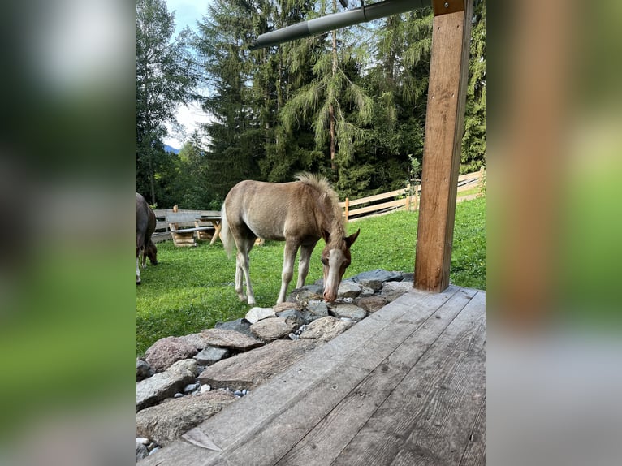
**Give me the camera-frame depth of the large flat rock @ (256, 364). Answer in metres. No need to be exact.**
1.9 meters

